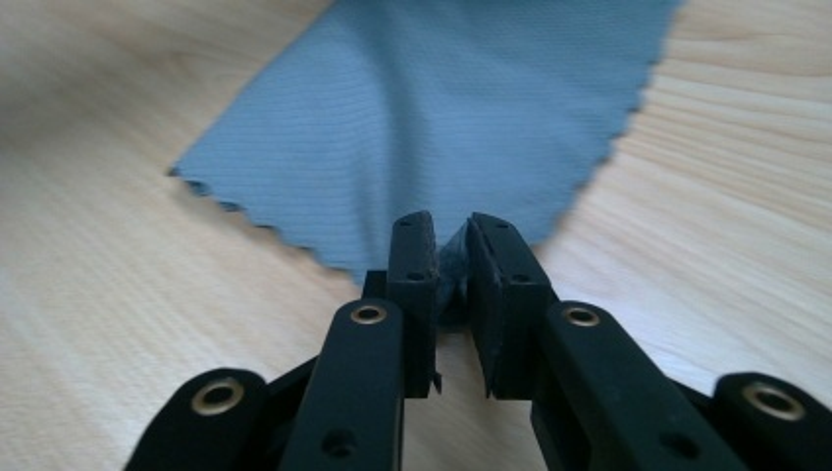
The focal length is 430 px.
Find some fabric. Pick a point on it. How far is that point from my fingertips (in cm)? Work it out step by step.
Where the fingertips would meet: pixel (449, 260), depth ≈ 11.2 cm
Fabric: pixel (442, 106), depth ≈ 15.3 cm
Ahead = object depth - fingertip depth = 15.3 - 11.2 = 4.1 cm
Right of the fingertips ≈ 0.1 cm
Down from the fingertips ≈ -5.3 cm
Distance = √(ahead² + right² + down²) = √(4.1² + 0.1² + (-5.3)²) = 6.7 cm
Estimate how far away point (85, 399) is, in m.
0.112
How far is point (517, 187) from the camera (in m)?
0.129
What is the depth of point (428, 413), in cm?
10.2
